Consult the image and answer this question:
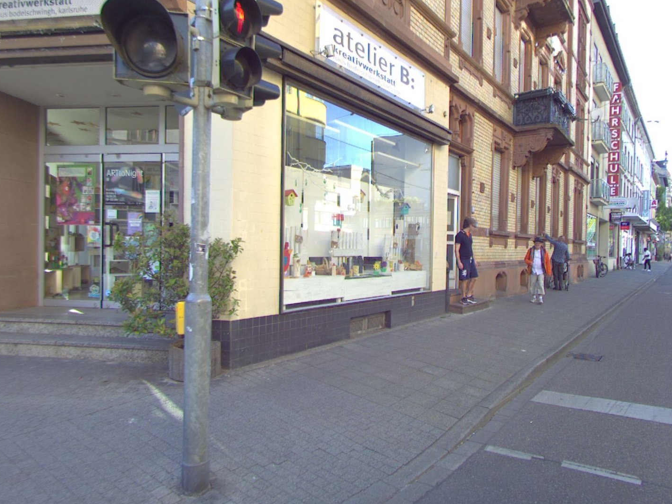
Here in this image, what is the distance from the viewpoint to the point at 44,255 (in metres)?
6.81

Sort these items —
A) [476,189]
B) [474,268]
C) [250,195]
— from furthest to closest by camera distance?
1. [476,189]
2. [474,268]
3. [250,195]

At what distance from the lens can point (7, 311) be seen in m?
6.09

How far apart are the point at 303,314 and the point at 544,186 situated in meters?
13.5

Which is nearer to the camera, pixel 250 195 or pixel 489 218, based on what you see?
pixel 250 195

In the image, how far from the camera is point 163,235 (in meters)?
4.33

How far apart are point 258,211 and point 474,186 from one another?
279 inches

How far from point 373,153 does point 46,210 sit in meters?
5.00

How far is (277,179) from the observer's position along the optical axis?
21.3 ft

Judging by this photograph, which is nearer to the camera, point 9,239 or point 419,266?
point 9,239

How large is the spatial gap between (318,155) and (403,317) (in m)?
4.76

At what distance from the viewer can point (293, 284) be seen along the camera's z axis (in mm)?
5770

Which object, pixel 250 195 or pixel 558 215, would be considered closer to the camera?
pixel 250 195

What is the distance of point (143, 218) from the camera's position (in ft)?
23.6

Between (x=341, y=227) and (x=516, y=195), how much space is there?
783 cm

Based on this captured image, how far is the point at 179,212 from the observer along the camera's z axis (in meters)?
5.01

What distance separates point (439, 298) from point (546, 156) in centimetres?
833

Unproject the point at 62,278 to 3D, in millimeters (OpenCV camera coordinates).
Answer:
(-5100, 482, 8791)

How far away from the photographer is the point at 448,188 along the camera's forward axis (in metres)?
9.24

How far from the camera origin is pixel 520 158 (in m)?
13.1

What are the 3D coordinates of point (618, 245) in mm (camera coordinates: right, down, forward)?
(20415, -424, 33448)

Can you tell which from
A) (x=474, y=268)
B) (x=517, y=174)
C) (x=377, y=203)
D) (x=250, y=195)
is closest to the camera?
(x=250, y=195)

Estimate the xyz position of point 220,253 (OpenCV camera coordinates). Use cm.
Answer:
(-120, 2, 490)
